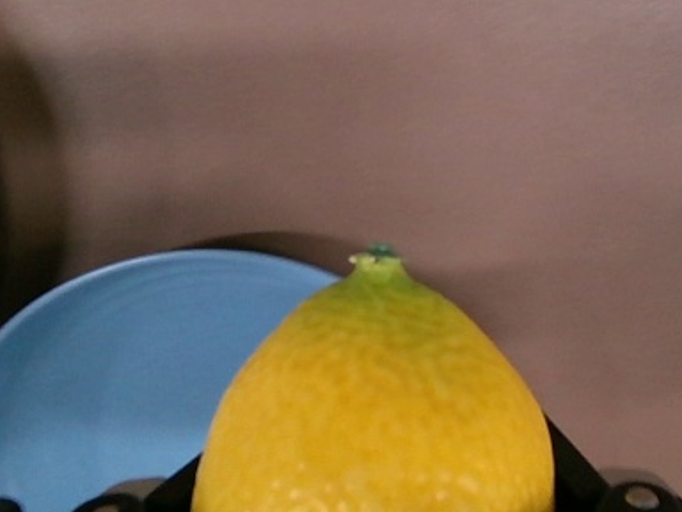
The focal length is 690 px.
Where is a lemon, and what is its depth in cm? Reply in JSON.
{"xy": [377, 457], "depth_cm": 9.0}
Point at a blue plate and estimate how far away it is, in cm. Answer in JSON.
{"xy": [93, 395], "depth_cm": 24.9}
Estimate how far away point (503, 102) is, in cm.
24.1
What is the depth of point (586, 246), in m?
0.25
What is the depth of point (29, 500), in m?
0.25
